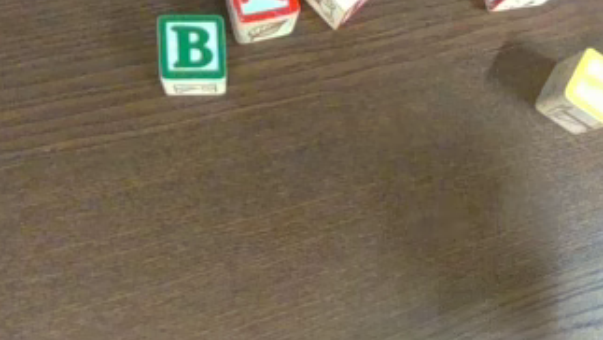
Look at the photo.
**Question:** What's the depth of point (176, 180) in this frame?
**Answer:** 305 mm

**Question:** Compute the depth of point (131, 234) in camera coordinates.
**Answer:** 299 mm

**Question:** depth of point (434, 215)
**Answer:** 319 mm

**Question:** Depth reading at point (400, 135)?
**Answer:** 322 mm

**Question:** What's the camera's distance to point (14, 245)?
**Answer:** 292 mm

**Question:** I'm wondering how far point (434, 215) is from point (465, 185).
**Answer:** 24 mm

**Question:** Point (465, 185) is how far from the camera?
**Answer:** 323 mm

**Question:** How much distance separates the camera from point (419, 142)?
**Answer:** 323 mm

